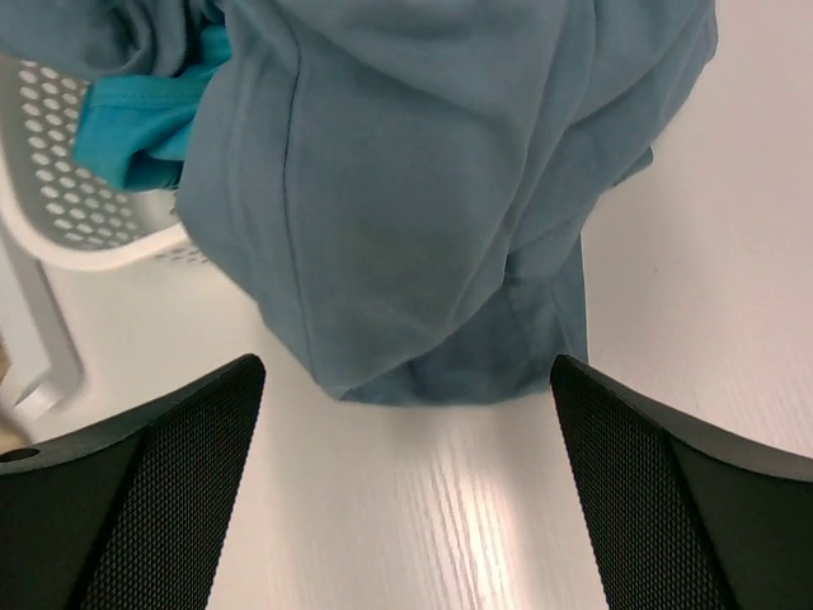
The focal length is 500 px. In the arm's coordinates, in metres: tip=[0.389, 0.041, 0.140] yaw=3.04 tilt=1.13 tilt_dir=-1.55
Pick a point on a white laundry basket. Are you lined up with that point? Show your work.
White laundry basket: at (80, 225)
Going straight down, the gripper lands at: (465, 389)
Offset right in the picture ≈ -0.208 m
Offset up in the picture ≈ 0.090 m
Picture right, in the arm's axes = (cos(yaw), sin(yaw)) = (cos(3.04), sin(3.04)) = (-0.995, 0.101)
Picture up, in the arm's axes = (-sin(yaw), cos(yaw)) = (-0.101, -0.995)
Move = offset right × picture right + offset up × picture up = -0.208 × (-0.995, 0.101) + 0.090 × (-0.101, -0.995) = (0.198, -0.111) m
New position = tip + move = (0.389, 0.041) + (0.198, -0.111) = (0.587, -0.070) m
Length of the move = √(0.198² + (-0.111)²) = 0.227 m
Lined up (within 0.02 m)? 0.227 ≥ 0.02, so no
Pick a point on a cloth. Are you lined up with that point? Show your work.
Cloth: at (134, 132)
Going straight down, the gripper lands at: (465, 389)
Offset right in the picture ≈ -0.126 m
Offset up in the picture ≈ 0.104 m
Picture right, in the arm's axes = (cos(yaw), sin(yaw)) = (cos(3.04), sin(3.04)) = (-0.995, 0.101)
Picture up, in the arm's axes = (-sin(yaw), cos(yaw)) = (-0.101, -0.995)
Move = offset right × picture right + offset up × picture up = -0.126 × (-0.995, 0.101) + 0.104 × (-0.101, -0.995) = (0.115, -0.116) m
New position = tip + move = (0.389, 0.041) + (0.115, -0.116) = (0.504, -0.075) m
Length of the move = √(0.115² + (-0.116)²) = 0.163 m
Lined up (within 0.02 m)? 0.163 ≥ 0.02, so no
